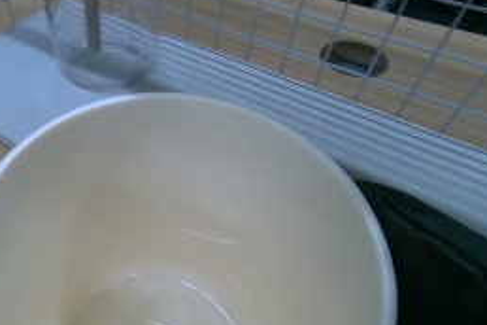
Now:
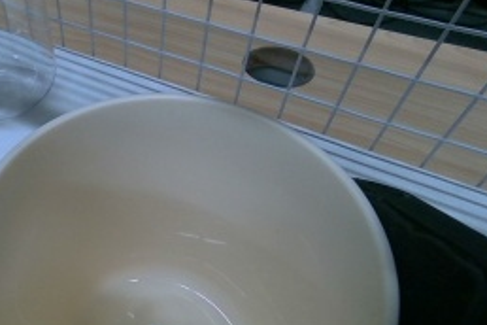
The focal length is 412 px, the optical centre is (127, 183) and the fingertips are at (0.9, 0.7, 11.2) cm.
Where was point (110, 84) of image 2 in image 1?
[203, 64]
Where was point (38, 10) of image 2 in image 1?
[148, 0]
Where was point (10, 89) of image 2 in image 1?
[116, 63]
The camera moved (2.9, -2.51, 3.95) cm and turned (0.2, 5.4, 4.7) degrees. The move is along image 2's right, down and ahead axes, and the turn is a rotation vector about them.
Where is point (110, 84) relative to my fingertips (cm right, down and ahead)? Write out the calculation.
Same point in image 1: (203, 64)
Lens distortion: small
Corrected for the turn = (203, 64) rotated by (-0.2, -5.4, -4.7) degrees = (154, 63)
Disparity in x = 154 - 110 = 44 px
Pixels from centre = 154 - 127 = 27 px
Depth = (focal length * move right - pixels from centre * move ahead) / disparity = (412 * 2.9 - 27 * 3.95) / 44 = (1194.8 - 106.65) / 44 = 1088.15 / 44 = 24.7 cm
Right of the camera = (x - centre x) * depth / focal length = (110 - 127) * 24.7 / 412 = -1.0 cm
Down from the camera = (y - centre y) * depth / focal length = (84 - 183) * 24.7 / 412 = -5.9 cm
Offset = (right, down, depth) - fingertips = (-1.0, -5.9, 24.7) - (0.9, 0.7, 11.2) = (-1.9, -6.6, 13.5) cm
Would the fingertips close on that exact spot? no
